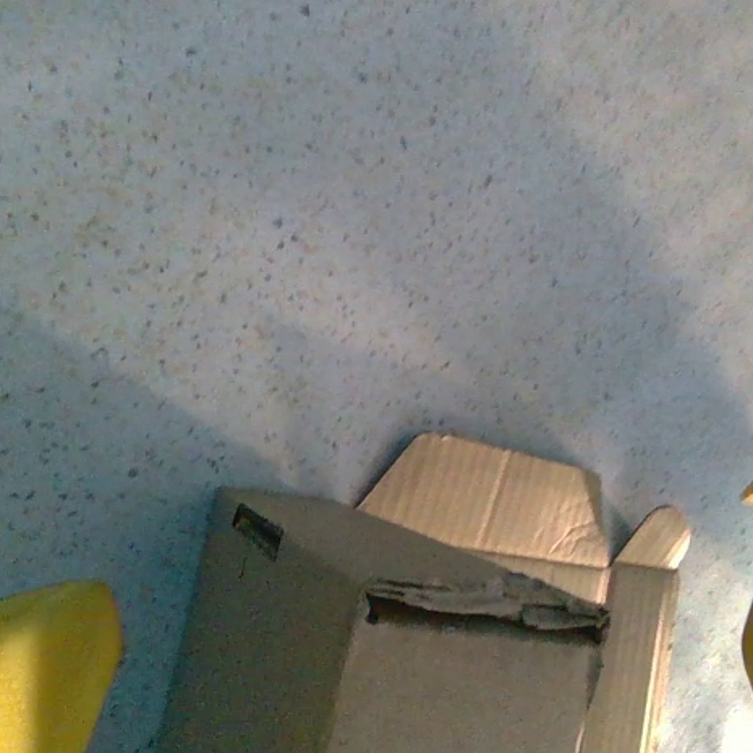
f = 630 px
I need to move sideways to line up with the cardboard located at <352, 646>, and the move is 12 millimetres to the left.
